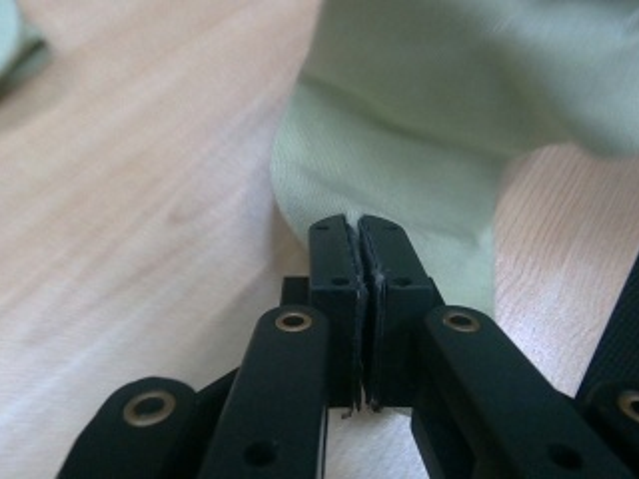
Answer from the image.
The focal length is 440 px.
Question: What's the depth to the pale green sock located at column 446, row 120 (inches)? Answer in JSON.
Answer: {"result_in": 5.7}

Question: What depth would a depth sensor at the camera report for the point at column 496, row 296 (inches)? Answer in JSON.
Answer: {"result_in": 5.2}

Question: Which is farther out, the point at column 634, row 214 or the point at column 286, row 366? Answer in JSON.
Answer: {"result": "point at column 634, row 214"}

Question: Guess how far the point at column 150, row 296 is from the lens. Give it in inches. Answer in JSON.
Answer: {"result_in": 4.9}

